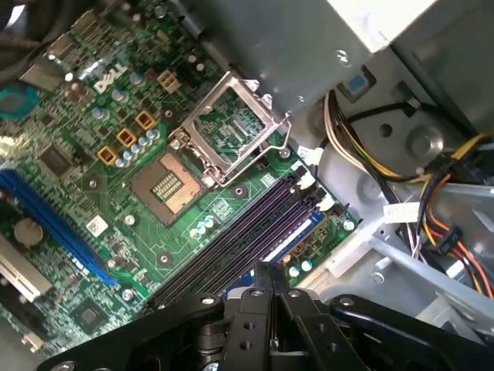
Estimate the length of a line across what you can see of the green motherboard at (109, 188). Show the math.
Real size ~ 15.6 cm
Edges: (35, 108), (182, 268)
Size in pixels = sqrt((182 - 35)**2 + (268 - 108)**2) = 217 px
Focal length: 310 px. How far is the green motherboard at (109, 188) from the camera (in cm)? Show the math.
Distance from the camera = focal length * real size / size in pixels = 310 * 15.6 / 217 = 22.3 cm
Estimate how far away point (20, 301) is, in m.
0.217
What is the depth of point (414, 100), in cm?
22.9
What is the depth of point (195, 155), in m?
0.214
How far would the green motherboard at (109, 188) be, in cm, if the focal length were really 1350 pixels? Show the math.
Distance from the camera = focal length * real size / size in pixels = 1350 * 15.6 / 217 = 97.1 cm
